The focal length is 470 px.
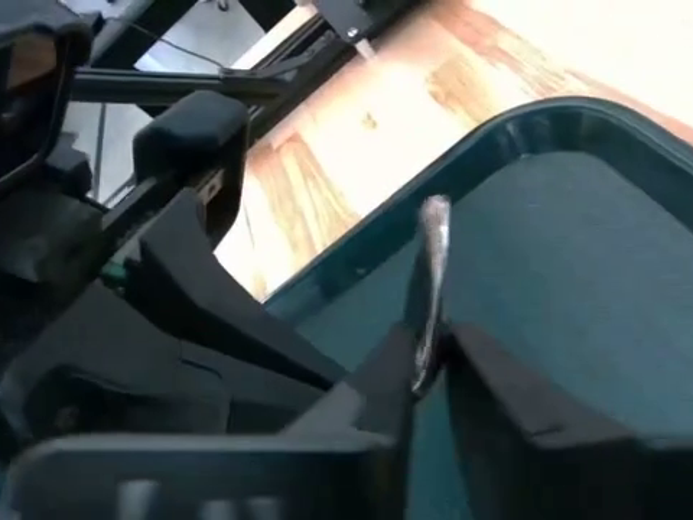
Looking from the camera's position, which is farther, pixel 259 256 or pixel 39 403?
pixel 259 256

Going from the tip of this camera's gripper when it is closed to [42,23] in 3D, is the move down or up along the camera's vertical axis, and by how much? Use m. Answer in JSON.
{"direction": "up", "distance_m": 0.070}

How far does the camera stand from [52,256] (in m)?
0.12

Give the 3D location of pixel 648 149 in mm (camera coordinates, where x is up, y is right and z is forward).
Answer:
(52, 142, 208)

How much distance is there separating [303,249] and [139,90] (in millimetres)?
210

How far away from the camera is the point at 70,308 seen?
0.11 m

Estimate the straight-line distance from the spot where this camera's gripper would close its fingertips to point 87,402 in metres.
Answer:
0.08

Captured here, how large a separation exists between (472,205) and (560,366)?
0.11 m

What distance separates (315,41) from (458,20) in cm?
14.8

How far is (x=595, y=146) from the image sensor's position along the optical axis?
9.31 inches

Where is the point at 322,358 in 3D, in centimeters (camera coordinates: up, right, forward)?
(-2.8, -0.7, 13.5)

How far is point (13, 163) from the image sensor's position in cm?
12.5

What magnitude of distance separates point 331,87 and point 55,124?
0.33m

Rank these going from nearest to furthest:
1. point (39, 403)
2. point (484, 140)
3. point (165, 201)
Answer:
point (39, 403), point (165, 201), point (484, 140)

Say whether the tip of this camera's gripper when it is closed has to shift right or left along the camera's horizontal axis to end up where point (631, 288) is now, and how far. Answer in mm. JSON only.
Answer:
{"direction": "right", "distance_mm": 108}

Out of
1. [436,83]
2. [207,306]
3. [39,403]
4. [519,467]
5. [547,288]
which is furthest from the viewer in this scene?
[436,83]

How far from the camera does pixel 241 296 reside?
13.7 cm

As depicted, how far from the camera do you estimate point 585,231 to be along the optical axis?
0.22 meters

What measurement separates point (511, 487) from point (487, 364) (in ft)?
0.07

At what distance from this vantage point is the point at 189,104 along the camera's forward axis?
6.73 inches

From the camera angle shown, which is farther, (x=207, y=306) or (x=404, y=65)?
(x=404, y=65)

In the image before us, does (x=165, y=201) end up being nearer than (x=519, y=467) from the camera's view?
No

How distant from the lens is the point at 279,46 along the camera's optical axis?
1.656 feet

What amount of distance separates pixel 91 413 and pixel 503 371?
0.10m

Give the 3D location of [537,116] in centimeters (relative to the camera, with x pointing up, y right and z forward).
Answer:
(8.2, 11.0, 25.8)

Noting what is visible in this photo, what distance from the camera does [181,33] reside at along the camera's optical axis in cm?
77.3

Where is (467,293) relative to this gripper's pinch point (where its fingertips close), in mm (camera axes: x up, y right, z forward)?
(1, 46, 140)
